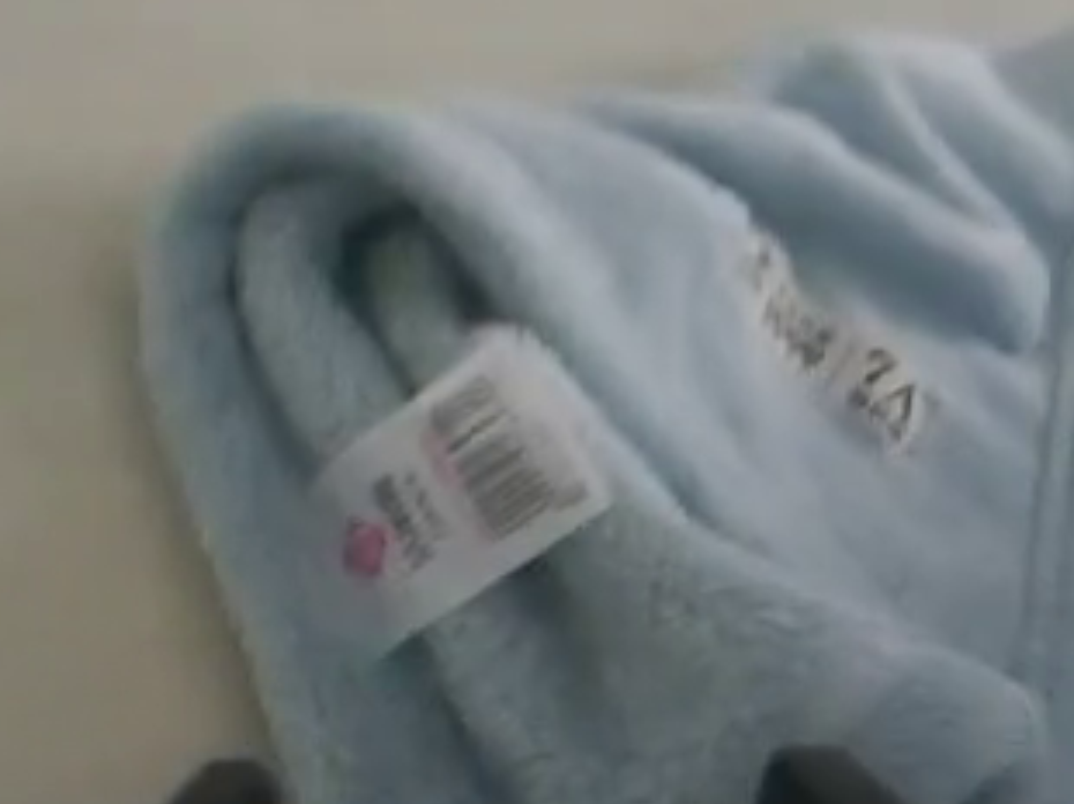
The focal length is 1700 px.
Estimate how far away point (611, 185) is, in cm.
31.8
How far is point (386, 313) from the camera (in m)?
0.281
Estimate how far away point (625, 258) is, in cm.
31.1
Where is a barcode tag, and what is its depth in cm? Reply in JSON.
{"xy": [476, 476], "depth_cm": 26.3}
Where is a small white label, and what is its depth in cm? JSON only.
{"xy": [854, 362], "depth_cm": 33.5}
